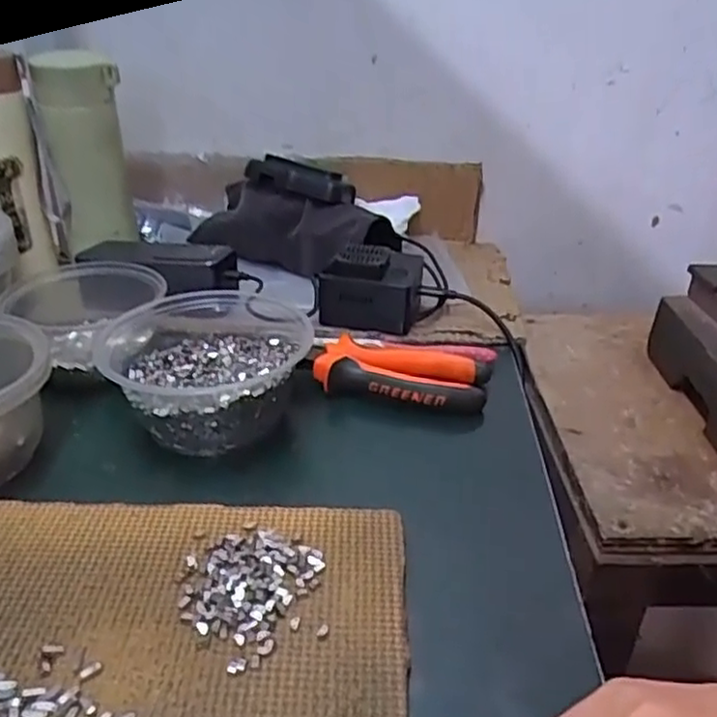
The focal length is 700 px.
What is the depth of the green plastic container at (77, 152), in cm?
62.1
